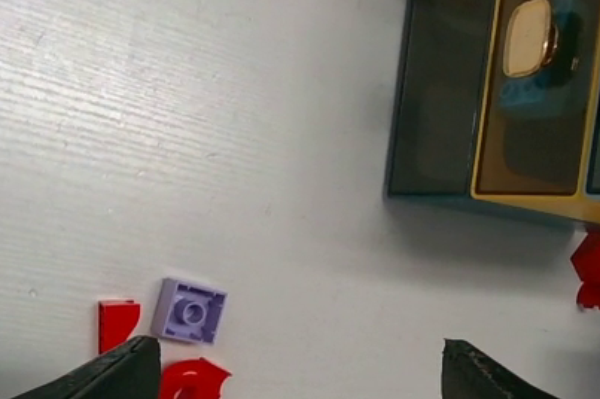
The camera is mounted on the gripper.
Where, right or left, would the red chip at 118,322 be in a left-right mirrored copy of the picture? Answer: right
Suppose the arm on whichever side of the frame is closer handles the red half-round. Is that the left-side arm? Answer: yes
